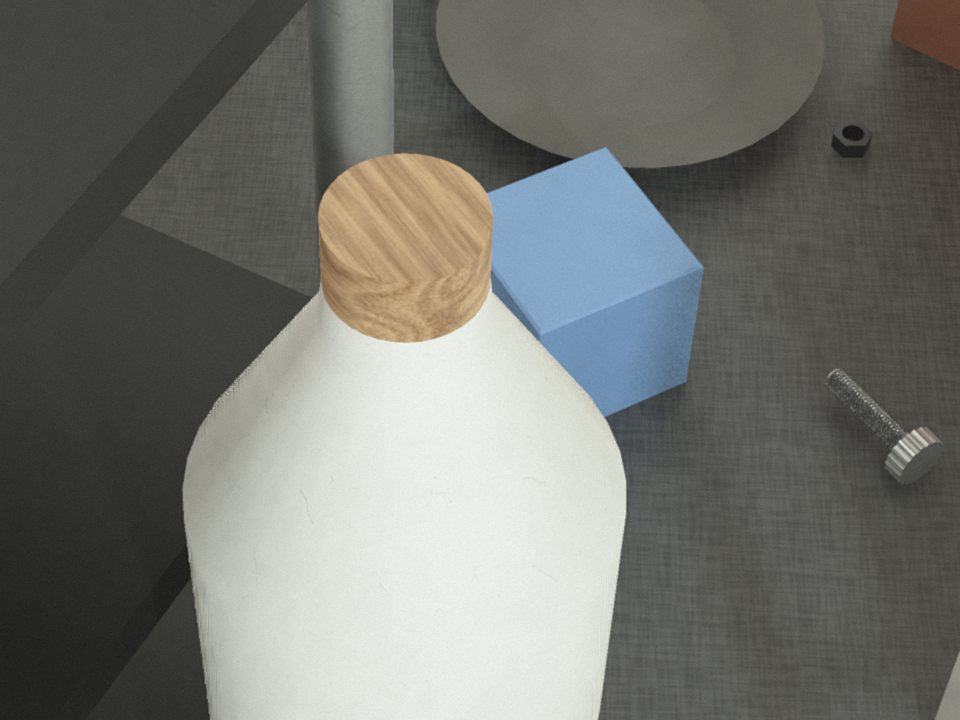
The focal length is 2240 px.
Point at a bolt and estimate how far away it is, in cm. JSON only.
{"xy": [903, 445], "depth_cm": 72.5}
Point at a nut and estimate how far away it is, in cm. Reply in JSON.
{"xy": [854, 133], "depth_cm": 83.5}
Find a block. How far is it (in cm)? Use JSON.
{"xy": [597, 278], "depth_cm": 70.9}
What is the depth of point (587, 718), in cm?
47.6
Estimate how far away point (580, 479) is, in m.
0.426
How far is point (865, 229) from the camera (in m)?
0.808
